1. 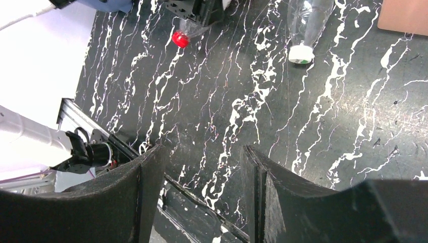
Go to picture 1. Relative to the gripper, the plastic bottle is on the right.
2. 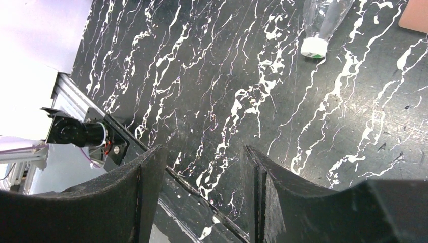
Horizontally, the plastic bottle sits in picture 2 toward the right.
